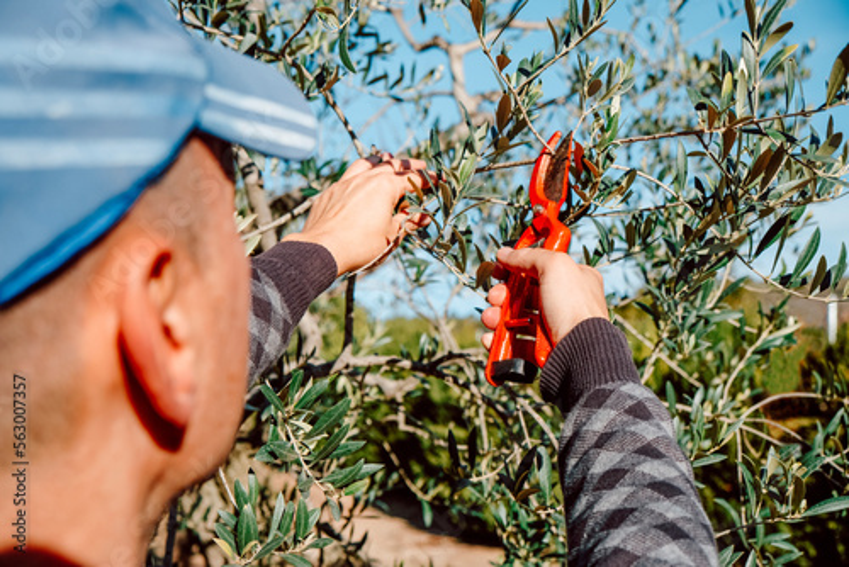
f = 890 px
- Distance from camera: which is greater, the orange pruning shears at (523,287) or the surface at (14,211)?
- the orange pruning shears at (523,287)
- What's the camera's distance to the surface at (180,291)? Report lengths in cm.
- about 40.7 cm
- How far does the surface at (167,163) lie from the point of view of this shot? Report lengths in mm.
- about 407 mm
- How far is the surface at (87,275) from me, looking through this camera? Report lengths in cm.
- about 39.3 cm
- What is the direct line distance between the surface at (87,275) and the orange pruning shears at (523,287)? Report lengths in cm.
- about 40.4 cm
